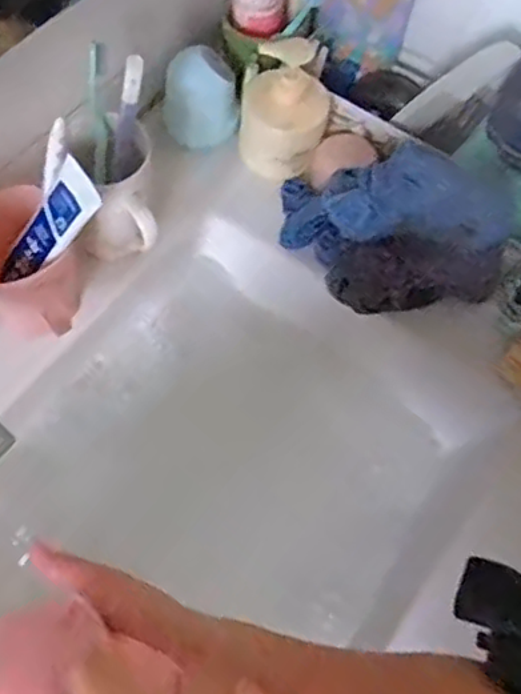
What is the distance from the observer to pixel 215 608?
2.175 feet

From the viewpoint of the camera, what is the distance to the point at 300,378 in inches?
27.92

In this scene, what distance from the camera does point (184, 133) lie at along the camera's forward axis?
2.272 feet

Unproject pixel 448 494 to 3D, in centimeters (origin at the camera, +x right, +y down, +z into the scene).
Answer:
(15.1, 11.7, 68.4)

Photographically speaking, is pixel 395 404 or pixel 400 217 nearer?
pixel 400 217

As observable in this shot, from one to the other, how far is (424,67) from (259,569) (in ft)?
1.544

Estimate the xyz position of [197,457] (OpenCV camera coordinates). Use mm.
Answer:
(-58, 94, 700)

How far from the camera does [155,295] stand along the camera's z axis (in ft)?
2.295

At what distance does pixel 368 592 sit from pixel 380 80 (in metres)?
0.449

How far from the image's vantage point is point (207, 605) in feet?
2.173

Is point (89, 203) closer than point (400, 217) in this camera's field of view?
Yes

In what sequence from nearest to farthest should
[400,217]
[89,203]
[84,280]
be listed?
1. [89,203]
2. [400,217]
3. [84,280]

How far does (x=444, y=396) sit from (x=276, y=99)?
28.7 cm

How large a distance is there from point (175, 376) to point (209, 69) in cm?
28.0

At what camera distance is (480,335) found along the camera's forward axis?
650mm

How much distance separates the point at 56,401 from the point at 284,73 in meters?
0.343

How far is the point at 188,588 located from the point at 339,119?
16.79 inches

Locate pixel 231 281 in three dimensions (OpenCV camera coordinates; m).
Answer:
(-0.029, -0.063, 0.716)

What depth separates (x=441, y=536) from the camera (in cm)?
68.3

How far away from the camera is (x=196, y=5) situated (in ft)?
2.192

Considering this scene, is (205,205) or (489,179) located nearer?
(489,179)

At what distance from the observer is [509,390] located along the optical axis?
2.145 feet

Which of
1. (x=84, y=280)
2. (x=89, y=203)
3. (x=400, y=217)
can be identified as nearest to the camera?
(x=89, y=203)
